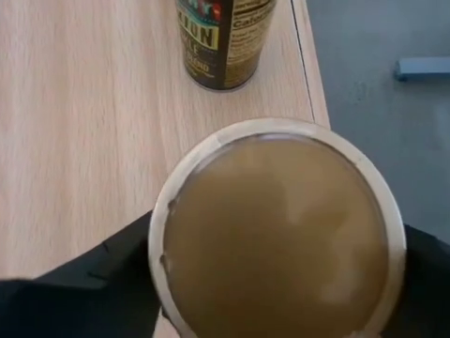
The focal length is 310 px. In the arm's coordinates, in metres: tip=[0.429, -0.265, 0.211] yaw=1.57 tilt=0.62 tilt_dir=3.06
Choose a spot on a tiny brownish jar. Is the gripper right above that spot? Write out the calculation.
Tiny brownish jar: at (224, 24)
Going straight down, the gripper lands at: (258, 220)
Offset right in the image ≈ -0.012 m
Offset up in the image ≈ 0.086 m
Image right, in the arm's axes = (cos(yaw), sin(yaw)) = (cos(1.57), sin(1.57)) = (0.001, 1.000)
Image up, in the arm's axes = (-sin(yaw), cos(yaw)) = (-1.000, 0.001)
Move = offset right * image right + offset up * image up = -0.012 * (0.001, 1.000) + 0.086 * (-1.000, 0.001) = (-0.086, -0.012) m
Goal = tip + move = (0.429, -0.265) + (-0.086, -0.012) = (0.343, -0.277) m
Length of the move = sqrt((-0.086)^2 + (-0.012)^2) = 0.087 m
Lined up (within 0.02 m)? 0.087 >= 0.02, so no
